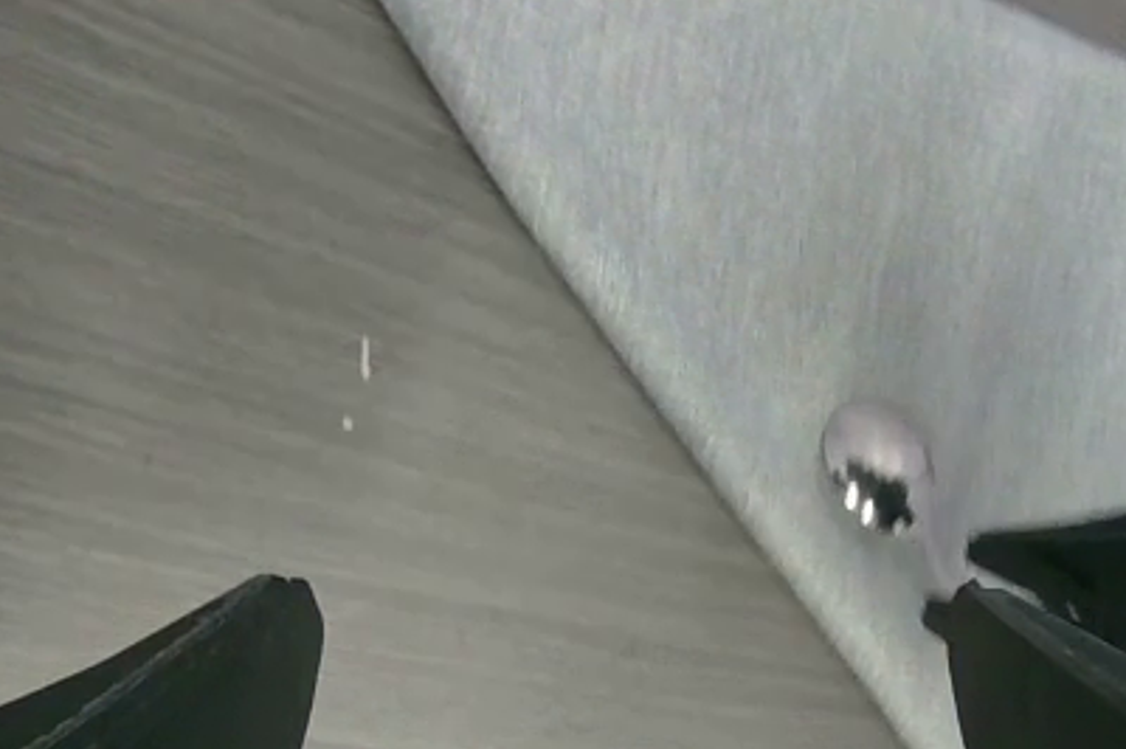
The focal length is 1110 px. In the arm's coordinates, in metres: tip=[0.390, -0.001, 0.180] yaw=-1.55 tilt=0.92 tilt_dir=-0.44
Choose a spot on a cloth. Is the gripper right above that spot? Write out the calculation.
Cloth: pixel (817, 175)
Spot straight below the gripper: (323, 493)
Offset right in the picture ≈ 0.159 m
Offset up in the picture ≈ 0.095 m
Picture right, in the arm's axes = (cos(yaw), sin(yaw)) = (cos(-1.55), sin(-1.55)) = (0.021, -1.000)
Picture up, in the arm's axes = (-sin(yaw), cos(yaw)) = (1.000, 0.021)
Move = offset right * picture right + offset up * picture up = 0.159 * (0.021, -1.000) + 0.095 * (1.000, 0.021) = (0.098, -0.157) m
New position = tip + move = (0.390, -0.001) + (0.098, -0.157) = (0.488, -0.158) m
Distance to move = sqrt(0.098^2 + (-0.157)^2) = 0.185 m
Lined up (within 0.02 m)? 0.185 >= 0.02, so no
